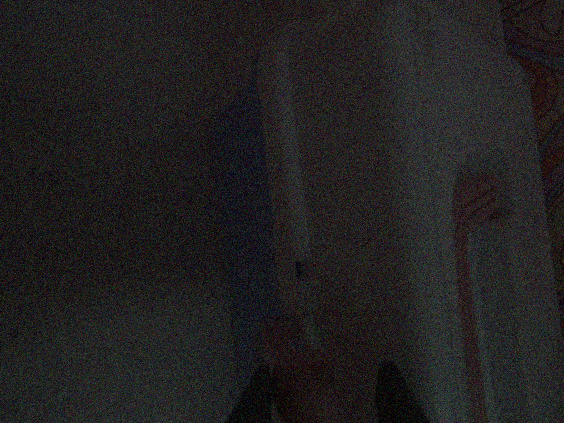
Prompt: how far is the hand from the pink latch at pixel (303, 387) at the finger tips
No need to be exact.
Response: about 0.01 metres

